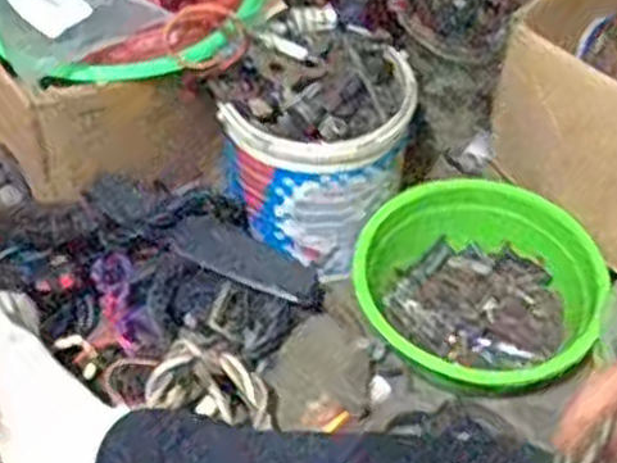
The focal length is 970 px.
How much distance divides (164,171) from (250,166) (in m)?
0.08

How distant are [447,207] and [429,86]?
181 mm

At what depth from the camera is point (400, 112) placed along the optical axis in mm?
827

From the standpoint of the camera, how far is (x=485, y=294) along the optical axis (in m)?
0.92

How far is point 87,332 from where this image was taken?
88.9 centimetres

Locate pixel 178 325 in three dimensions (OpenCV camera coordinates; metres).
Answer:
(-0.120, 0.086, 0.904)

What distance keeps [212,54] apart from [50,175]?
0.19m

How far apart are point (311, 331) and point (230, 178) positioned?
161mm

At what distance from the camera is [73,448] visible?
775 millimetres

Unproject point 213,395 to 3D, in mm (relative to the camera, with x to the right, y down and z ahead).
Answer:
(-74, 127, 764)

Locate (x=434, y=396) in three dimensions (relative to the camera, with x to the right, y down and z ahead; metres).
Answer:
(0.111, 0.146, 0.862)

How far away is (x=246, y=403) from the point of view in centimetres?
83.5

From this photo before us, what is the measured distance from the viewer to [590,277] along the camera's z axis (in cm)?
88.6

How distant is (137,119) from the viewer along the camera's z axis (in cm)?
87.6

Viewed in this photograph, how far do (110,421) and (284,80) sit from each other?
1.048ft

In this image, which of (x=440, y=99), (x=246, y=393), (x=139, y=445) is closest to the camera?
(x=139, y=445)

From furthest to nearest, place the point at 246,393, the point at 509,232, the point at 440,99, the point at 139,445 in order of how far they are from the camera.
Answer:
the point at 440,99 → the point at 509,232 → the point at 246,393 → the point at 139,445

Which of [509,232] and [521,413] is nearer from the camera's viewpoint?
[521,413]

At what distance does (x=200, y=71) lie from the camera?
0.85 meters

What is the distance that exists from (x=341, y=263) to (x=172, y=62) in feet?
0.81

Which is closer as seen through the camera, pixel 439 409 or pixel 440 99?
pixel 439 409

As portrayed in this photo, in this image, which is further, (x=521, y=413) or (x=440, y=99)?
(x=440, y=99)

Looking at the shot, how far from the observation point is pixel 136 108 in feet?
2.85
